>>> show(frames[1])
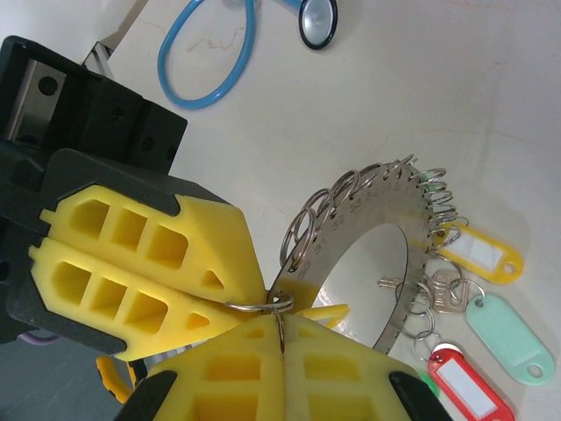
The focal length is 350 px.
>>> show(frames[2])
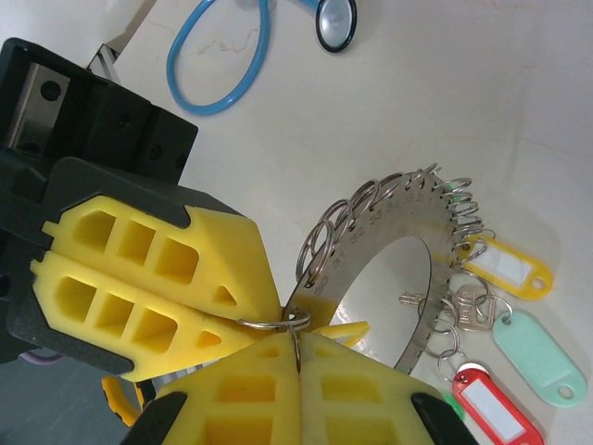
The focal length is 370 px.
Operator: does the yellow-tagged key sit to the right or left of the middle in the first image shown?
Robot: Right.
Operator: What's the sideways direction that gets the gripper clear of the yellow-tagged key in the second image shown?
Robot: Left.
